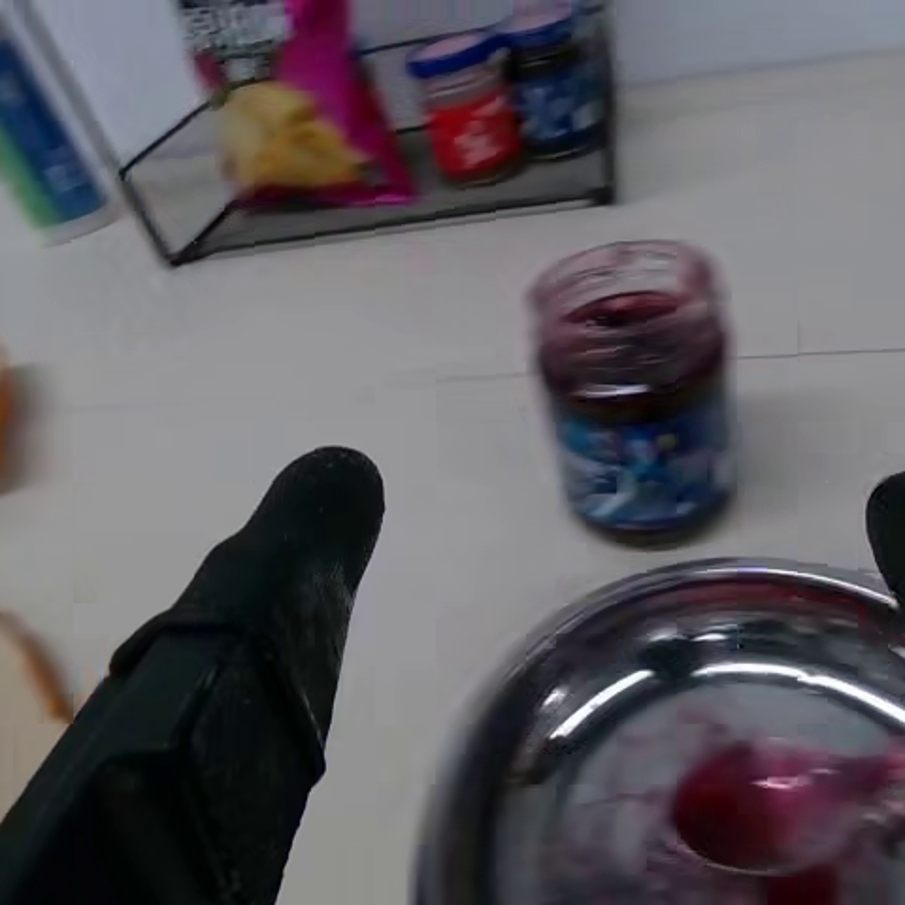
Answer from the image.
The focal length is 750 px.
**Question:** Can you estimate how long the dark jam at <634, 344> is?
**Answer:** About 9.5 centimetres

